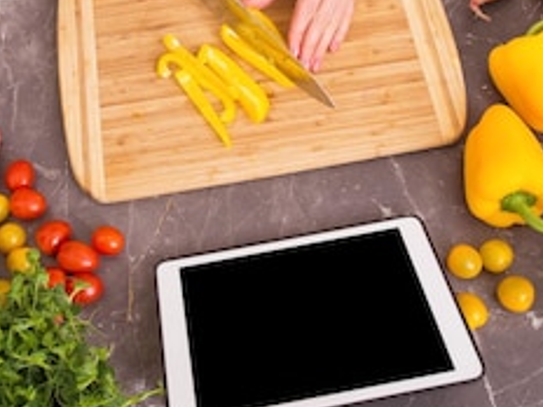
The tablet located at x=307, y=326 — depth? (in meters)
0.853 meters
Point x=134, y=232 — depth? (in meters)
0.964 meters
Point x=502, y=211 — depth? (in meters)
0.931 meters
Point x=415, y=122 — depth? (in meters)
1.001 meters
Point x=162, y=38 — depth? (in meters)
1.049 meters
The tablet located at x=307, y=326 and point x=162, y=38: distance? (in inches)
13.0 inches
